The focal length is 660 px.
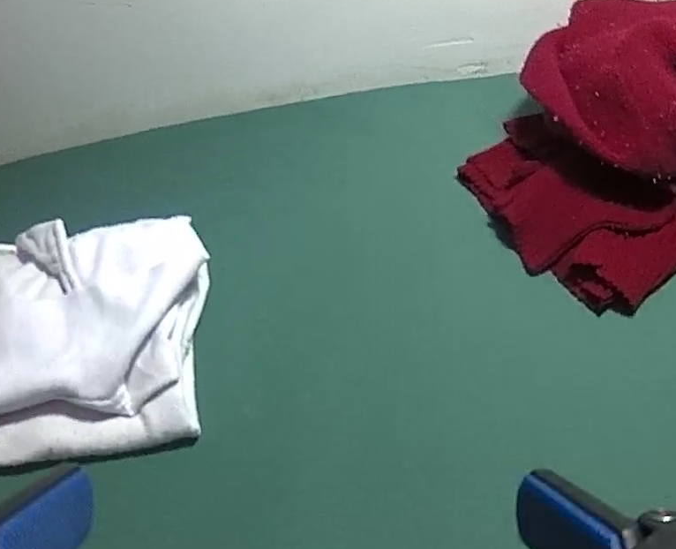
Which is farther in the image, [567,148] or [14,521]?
[567,148]

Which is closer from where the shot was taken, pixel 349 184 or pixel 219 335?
pixel 219 335

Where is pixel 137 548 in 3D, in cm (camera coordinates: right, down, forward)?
(-9.9, 13.5, 29.5)

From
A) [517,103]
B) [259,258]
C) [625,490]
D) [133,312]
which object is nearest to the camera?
[625,490]

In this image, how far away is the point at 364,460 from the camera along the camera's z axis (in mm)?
313

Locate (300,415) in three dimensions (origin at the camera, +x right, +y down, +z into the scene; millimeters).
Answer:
(-19, 73, 338)

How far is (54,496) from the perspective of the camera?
108 millimetres

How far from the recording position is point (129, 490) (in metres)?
0.319

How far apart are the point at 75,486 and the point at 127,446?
0.228 m

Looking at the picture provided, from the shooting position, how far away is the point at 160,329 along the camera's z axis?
1.125ft

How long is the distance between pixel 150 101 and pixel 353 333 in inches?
12.35

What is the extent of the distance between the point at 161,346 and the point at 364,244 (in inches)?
5.82

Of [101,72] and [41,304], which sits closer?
[41,304]

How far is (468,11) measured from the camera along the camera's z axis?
505 mm

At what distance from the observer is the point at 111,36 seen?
1.659 feet

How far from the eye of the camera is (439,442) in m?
0.314

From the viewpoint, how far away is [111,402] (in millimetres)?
330

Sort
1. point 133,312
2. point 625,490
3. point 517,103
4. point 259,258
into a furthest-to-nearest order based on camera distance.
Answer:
point 517,103, point 259,258, point 133,312, point 625,490

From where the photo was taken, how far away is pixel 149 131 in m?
0.565

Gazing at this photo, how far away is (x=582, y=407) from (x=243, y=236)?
0.808 ft

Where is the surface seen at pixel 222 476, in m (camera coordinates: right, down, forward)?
(-0.058, 0.102, 0.319)

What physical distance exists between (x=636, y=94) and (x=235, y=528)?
1.095ft

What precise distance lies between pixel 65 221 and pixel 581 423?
0.401 metres
